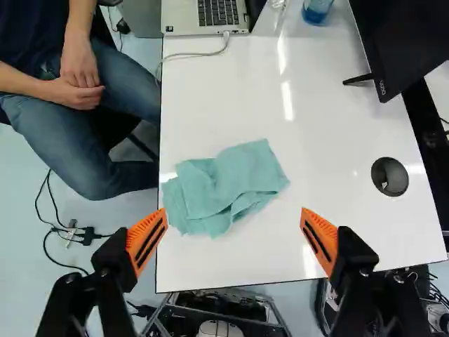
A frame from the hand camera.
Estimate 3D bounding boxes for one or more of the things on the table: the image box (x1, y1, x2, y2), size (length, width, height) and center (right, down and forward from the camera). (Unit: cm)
teal cloth: [162, 139, 289, 237]; [23.9, 14.8, 6.2]; [0.4, 3.4, 31.4] cm

